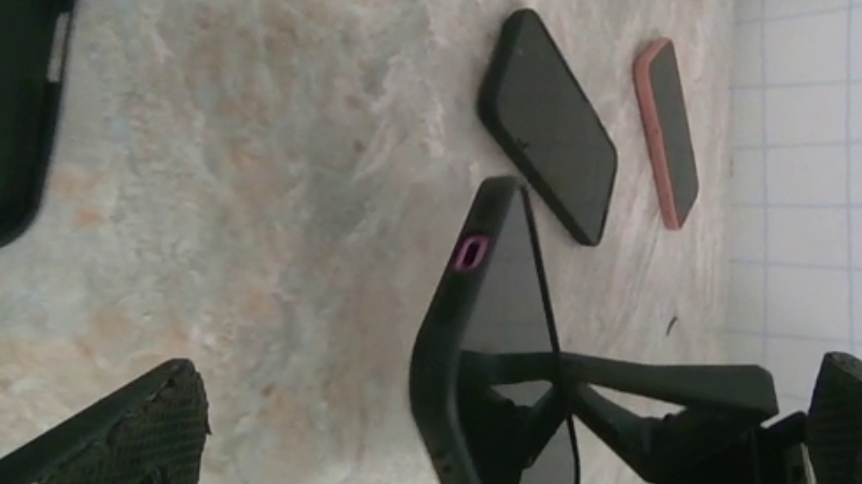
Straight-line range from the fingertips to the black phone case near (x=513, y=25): 27.7cm.
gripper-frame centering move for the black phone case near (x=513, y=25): Right 0.5cm, down 2.9cm.
